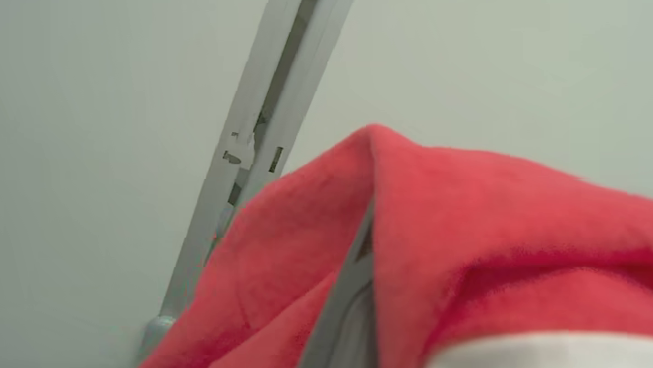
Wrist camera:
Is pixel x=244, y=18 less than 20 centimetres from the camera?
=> no
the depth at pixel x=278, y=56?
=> 54.0 centimetres
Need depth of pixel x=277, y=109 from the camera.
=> 56.6 centimetres
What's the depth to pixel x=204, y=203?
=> 59.1 centimetres
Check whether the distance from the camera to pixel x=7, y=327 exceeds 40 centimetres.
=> yes
